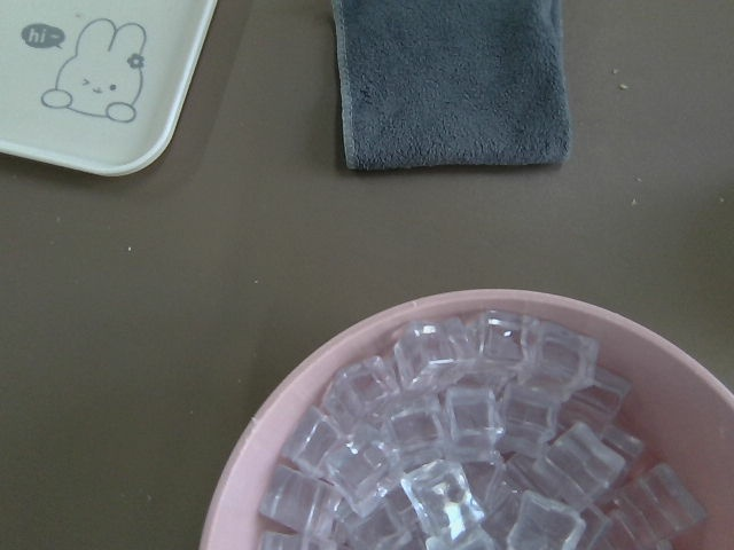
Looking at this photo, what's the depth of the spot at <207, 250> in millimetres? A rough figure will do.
The depth is 297 mm.
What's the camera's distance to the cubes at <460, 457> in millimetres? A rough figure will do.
214 mm from the camera.
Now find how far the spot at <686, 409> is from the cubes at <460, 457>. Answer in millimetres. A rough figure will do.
Somewhere around 84 mm.
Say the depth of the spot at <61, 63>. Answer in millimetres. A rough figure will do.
It's 320 mm away.
